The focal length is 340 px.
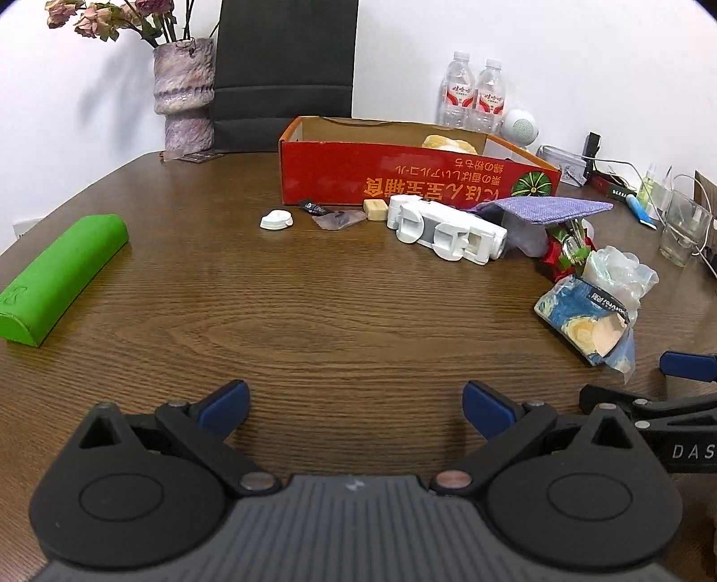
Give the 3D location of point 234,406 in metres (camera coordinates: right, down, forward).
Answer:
(-0.048, 0.041, 0.120)

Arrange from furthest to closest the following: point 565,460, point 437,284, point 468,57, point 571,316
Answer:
1. point 468,57
2. point 437,284
3. point 571,316
4. point 565,460

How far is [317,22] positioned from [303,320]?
51.7 cm

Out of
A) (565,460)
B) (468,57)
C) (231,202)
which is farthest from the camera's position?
(468,57)

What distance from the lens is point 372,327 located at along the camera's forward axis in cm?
19.8

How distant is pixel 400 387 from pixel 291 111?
0.519 meters

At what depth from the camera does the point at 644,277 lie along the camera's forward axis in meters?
0.187

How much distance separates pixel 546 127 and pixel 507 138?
13.5cm

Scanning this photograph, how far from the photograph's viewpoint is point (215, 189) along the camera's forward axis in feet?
1.243

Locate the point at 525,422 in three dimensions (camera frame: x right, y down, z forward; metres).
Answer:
(0.046, 0.033, 0.079)

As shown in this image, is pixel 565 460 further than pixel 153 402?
No

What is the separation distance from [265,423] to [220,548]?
0.107 m

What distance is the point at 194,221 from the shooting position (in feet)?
0.995

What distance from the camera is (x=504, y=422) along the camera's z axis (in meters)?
0.098

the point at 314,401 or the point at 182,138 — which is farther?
the point at 182,138

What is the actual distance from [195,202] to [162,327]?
0.218m

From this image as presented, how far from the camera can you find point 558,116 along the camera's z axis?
1.884ft

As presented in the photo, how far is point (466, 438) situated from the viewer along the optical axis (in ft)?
0.467

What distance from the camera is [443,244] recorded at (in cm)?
26.5

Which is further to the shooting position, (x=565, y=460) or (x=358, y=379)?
(x=358, y=379)

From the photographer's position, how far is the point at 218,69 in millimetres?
442

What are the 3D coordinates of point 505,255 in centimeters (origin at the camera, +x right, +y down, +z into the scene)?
(13.5, -4.3, 28.5)

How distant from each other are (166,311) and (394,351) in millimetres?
149
